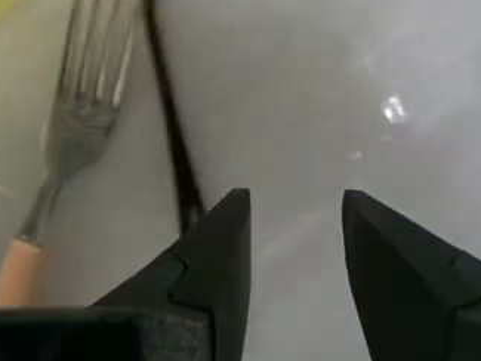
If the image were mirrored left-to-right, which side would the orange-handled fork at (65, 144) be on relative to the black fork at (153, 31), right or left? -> right
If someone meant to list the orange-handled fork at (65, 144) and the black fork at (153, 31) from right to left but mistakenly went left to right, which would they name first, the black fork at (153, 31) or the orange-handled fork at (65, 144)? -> the orange-handled fork
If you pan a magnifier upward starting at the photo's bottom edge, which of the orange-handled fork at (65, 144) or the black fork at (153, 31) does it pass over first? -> the orange-handled fork
